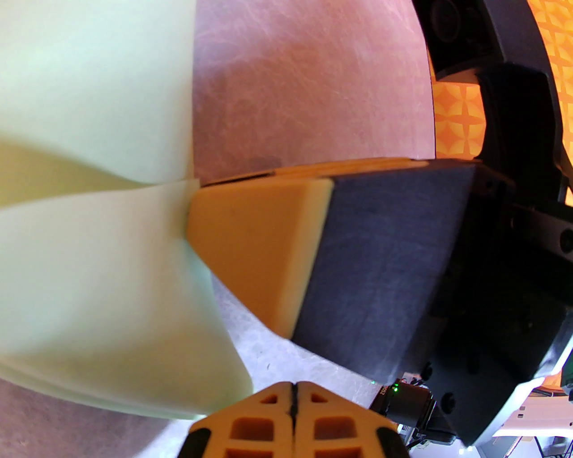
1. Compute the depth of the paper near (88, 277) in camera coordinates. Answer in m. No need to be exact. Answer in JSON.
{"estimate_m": 0.05}
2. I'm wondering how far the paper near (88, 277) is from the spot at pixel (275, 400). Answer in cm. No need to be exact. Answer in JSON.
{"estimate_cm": 6}
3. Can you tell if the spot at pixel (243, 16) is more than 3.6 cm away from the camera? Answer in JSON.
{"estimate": true}
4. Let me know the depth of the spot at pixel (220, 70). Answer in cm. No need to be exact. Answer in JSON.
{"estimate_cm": 8}
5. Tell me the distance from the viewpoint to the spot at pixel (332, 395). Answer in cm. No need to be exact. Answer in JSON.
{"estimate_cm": 8}
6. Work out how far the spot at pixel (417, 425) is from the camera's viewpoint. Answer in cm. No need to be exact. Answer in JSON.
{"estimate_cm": 31}
